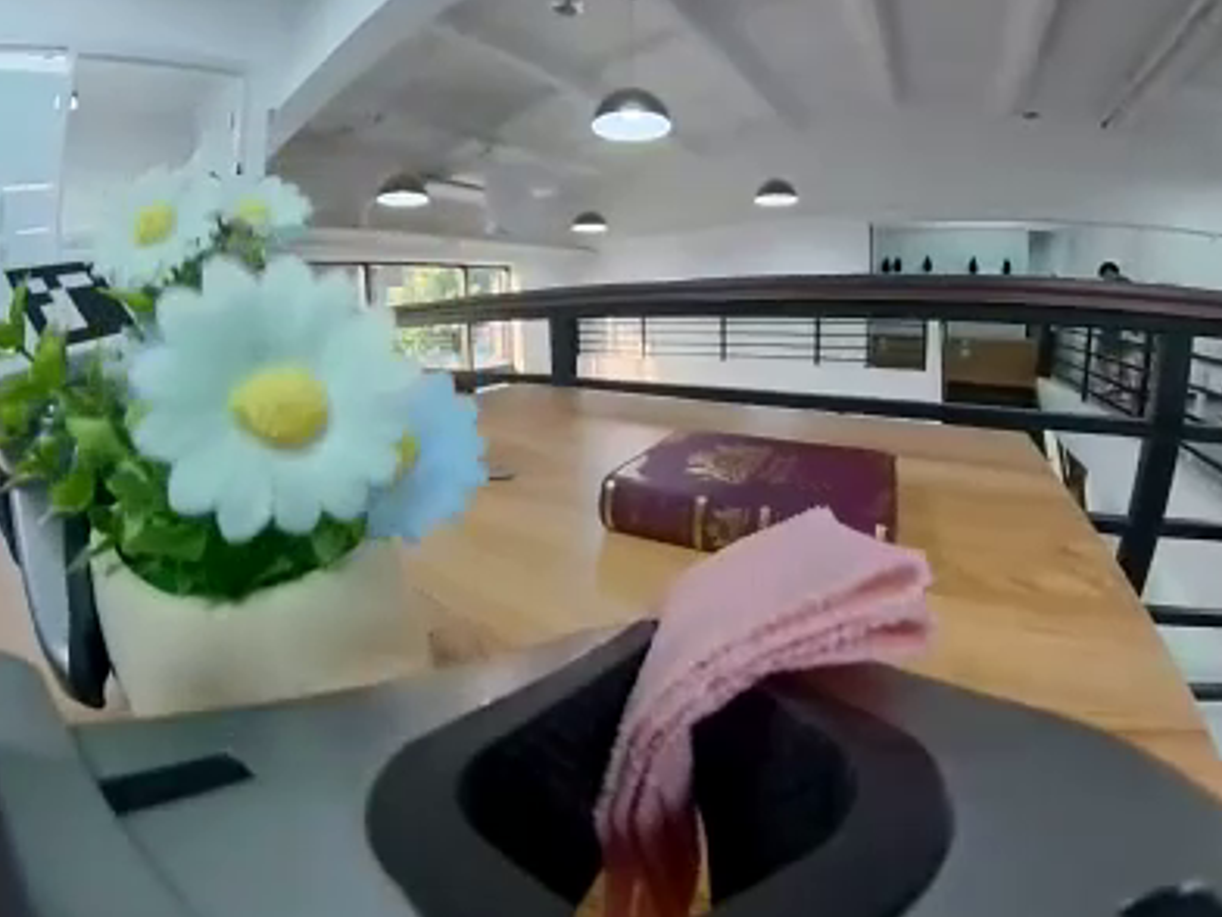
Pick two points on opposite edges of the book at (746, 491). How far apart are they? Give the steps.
Actual size ≈ 22.8 cm
Edges: (600, 491), (899, 491)
Apparent size = 899 - 600 = 299 px
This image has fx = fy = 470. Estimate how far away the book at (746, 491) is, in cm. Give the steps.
Distance = focal length · actual size / apparent size = 470 · 22.8 / 299 = 35.8 cm
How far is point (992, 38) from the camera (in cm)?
316.1
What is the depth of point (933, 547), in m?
0.327
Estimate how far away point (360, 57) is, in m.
1.516
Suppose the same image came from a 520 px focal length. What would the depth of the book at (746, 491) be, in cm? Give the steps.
Distance = focal length · actual size / apparent size = 520 · 22.8 / 299 = 39.7 cm
